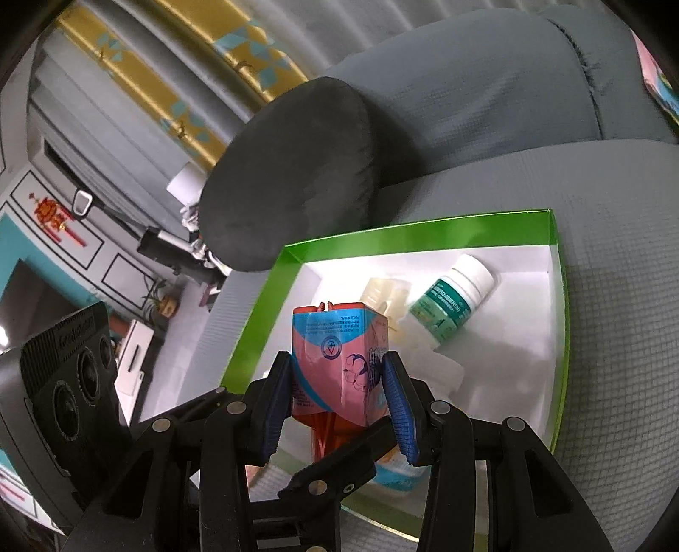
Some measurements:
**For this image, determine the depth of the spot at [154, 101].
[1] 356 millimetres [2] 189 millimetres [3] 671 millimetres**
3

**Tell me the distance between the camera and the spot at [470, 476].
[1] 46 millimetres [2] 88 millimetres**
1

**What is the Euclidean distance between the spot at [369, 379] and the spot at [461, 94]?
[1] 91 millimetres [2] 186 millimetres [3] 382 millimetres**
3

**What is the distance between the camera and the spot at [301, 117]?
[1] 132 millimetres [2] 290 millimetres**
2

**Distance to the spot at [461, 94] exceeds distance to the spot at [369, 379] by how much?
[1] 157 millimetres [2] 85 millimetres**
1

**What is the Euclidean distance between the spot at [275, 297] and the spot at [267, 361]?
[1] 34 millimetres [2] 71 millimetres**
2

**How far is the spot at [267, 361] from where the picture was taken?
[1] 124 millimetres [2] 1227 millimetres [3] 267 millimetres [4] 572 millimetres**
3

